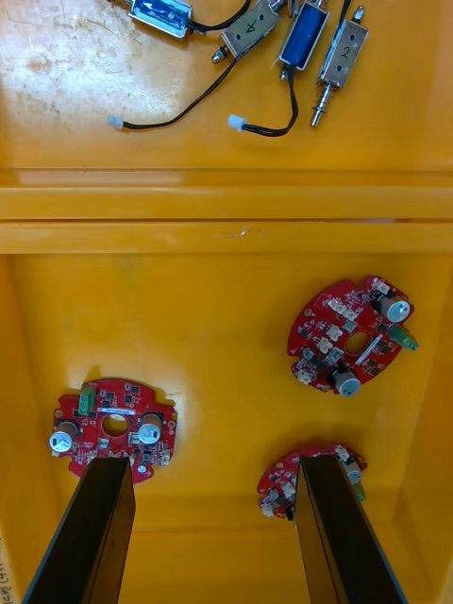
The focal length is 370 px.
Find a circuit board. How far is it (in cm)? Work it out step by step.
Pixel: (93, 432)
Edges: (53, 421), (175, 437)
Apparent size = √((175 - 53)² + (437 - 421)²) = 123 px
Real size ≈ 9.2 cm
Distance from the camera = focal length · real size / apparent size = 370 · 9.2 / 123 = 27.7 cm
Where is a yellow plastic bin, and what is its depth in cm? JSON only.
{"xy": [198, 262], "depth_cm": 24.5}
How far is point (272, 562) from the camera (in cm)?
30.6
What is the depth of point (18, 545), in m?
0.26
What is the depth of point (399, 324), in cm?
26.1
